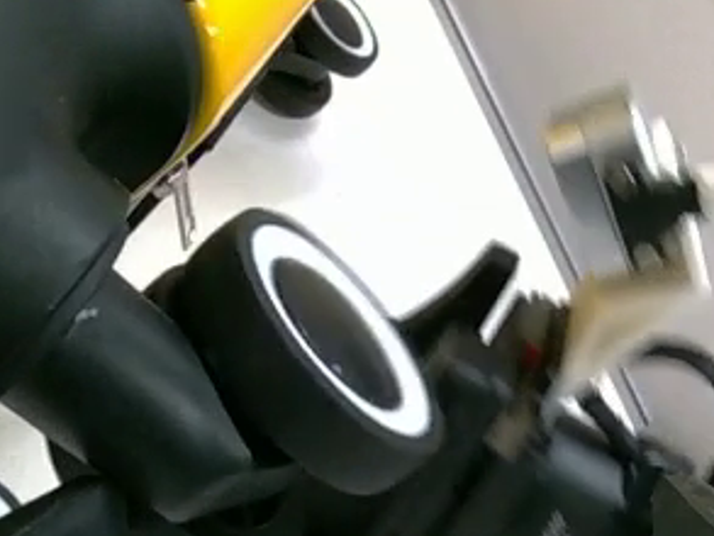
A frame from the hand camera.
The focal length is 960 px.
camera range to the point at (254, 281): 0.160 m
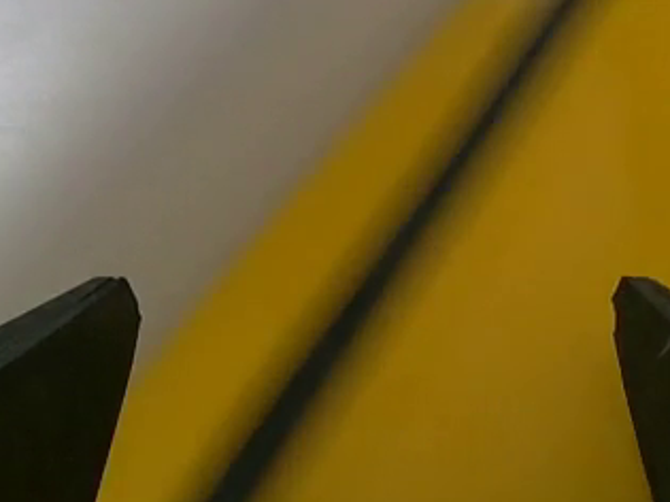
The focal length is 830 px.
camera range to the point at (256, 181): 0.294 m
